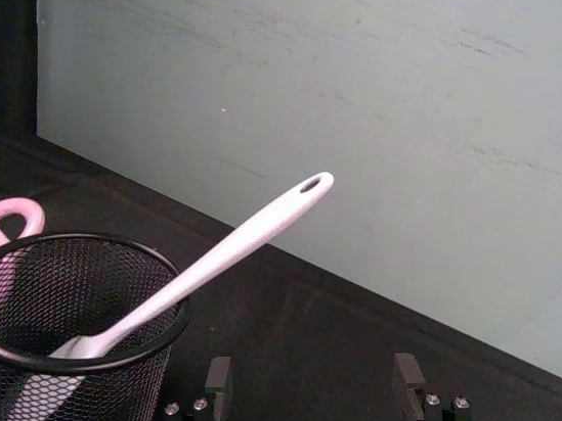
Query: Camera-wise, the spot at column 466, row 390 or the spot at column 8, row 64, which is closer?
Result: The spot at column 466, row 390
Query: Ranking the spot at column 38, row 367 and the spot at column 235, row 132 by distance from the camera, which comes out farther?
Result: The spot at column 235, row 132
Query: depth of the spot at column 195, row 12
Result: 69.8 cm
